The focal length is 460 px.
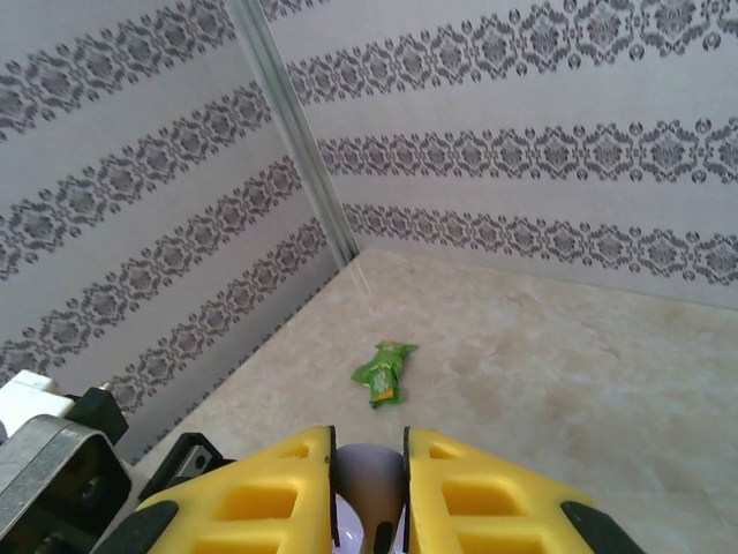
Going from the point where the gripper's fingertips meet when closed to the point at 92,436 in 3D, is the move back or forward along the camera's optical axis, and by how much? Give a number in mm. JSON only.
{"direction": "forward", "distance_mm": 47}

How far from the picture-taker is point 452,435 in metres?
0.531

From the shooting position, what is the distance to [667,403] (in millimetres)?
476

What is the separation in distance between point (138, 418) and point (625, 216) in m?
0.756

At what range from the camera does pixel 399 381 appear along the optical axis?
2.050 ft

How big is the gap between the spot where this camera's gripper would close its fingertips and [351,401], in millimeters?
547

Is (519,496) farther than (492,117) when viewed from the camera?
No

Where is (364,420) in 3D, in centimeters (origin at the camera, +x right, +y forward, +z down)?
(-0.6, 59.0, 18.0)

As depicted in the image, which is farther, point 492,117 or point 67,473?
point 492,117

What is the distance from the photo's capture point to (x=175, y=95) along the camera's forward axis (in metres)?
0.666

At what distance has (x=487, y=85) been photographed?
56.3 cm

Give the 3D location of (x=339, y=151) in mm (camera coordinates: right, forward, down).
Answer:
(-53, 812, -233)

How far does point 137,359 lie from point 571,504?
29.31 inches

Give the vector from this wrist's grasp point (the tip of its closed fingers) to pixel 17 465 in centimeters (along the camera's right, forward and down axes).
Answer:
(-10.2, 3.6, 1.7)

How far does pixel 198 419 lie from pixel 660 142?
71.1 cm

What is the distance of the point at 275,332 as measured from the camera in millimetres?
879

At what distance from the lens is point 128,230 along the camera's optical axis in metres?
0.652

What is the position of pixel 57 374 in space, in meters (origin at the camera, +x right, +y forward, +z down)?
(-0.427, 0.614, 0.127)

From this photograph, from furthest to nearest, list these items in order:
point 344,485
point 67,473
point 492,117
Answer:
point 492,117 > point 67,473 > point 344,485

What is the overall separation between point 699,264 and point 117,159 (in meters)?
0.763

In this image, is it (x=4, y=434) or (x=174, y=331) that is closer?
(x=4, y=434)

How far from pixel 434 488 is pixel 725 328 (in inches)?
24.08

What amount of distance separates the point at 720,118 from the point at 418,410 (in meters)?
0.448

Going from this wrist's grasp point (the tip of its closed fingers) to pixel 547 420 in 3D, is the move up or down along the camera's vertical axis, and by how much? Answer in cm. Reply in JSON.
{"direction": "down", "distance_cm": 12.0}

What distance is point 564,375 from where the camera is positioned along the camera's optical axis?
1.790ft

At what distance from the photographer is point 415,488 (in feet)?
0.221

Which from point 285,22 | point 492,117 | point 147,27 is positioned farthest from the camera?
point 285,22
